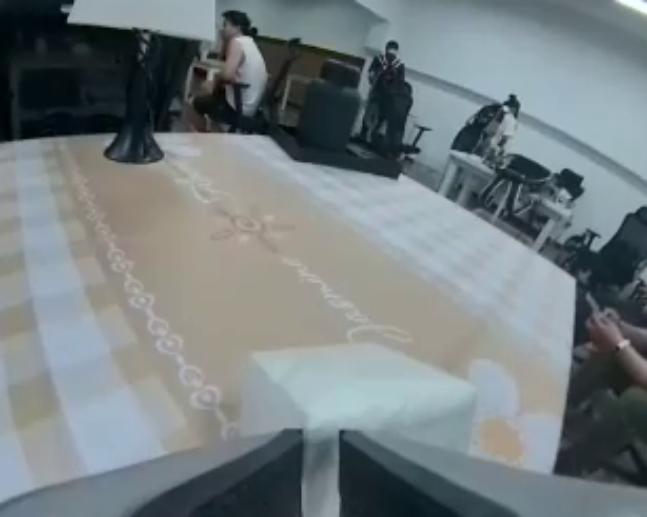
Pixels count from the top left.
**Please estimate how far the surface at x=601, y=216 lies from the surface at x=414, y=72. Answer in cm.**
Around 347.5 centimeters

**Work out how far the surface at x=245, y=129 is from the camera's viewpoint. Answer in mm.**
Around 2622 millimeters

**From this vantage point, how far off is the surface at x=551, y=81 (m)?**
Around 3.431 meters

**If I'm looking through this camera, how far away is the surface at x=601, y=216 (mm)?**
Around 3472 millimeters

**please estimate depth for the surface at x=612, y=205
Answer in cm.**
Around 335.8 centimeters

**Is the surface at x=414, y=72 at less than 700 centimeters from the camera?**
Yes

